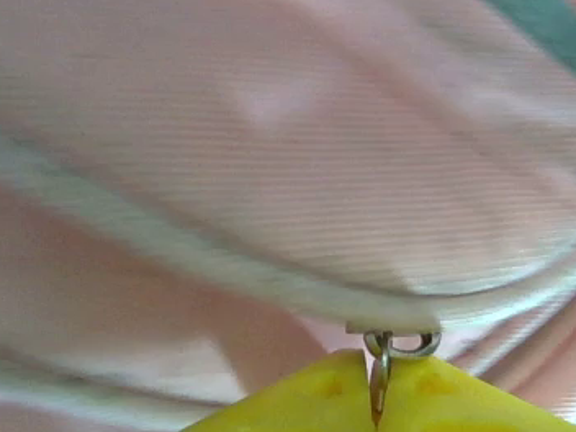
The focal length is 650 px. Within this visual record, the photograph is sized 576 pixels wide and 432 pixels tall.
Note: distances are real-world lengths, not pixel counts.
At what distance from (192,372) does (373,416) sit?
42mm

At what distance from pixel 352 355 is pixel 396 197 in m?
0.023

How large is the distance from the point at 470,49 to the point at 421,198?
0.021m

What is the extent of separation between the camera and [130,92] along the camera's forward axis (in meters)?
0.081

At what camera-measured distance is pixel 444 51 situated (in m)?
0.083

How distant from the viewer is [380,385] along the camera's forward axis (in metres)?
0.083

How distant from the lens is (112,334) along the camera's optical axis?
0.106 meters

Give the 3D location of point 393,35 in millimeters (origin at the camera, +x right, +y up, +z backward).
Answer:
(14, 24, -82)

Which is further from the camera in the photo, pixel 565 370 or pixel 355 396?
pixel 565 370

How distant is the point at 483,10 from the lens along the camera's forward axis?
8.2cm

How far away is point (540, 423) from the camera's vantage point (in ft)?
0.229

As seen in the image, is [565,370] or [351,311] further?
[565,370]

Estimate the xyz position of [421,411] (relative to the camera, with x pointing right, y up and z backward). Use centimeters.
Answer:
(1.5, -2.2, -7.5)

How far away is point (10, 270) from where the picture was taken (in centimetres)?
10.2

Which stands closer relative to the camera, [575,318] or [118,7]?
[118,7]

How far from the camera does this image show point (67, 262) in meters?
0.104

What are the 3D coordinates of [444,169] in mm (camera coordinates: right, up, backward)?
(21, 6, -85)

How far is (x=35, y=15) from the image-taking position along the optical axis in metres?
0.080

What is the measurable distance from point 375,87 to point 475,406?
41 mm

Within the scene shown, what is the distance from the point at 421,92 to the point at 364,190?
1.5cm

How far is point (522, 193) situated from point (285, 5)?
0.134ft
